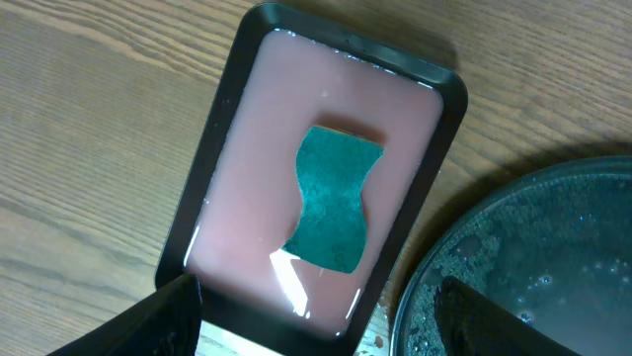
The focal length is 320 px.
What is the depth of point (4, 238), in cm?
33.7
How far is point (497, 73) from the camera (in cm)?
27.5
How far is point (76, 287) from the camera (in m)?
0.336
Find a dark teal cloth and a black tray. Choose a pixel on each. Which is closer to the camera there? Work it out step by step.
Dark teal cloth: pixel (337, 156), depth ≈ 26.4 cm
Black tray: pixel (235, 316), depth ≈ 29.9 cm
Compare the depths: 26.4 < 29.9
Answer: dark teal cloth
